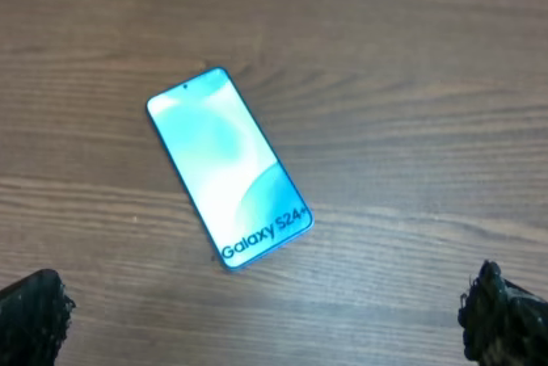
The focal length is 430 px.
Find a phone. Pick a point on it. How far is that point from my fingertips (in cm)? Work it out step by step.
Where the fingertips would meet: pixel (269, 294), depth ≈ 9.5 cm
Phone: pixel (253, 210), depth ≈ 32.1 cm
Forward = object depth - fingertip depth = 32.1 - 9.5 = 22.6 cm
Right of the fingertips ≈ -1.4 cm
Down from the fingertips ≈ 1.6 cm
Straight-line distance = √(forward² + right² + down²) = √(22.6² + (-1.4)² + 1.6²) = 22.7 cm
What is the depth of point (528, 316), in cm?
7.7
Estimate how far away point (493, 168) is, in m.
0.35
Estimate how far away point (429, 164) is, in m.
0.35
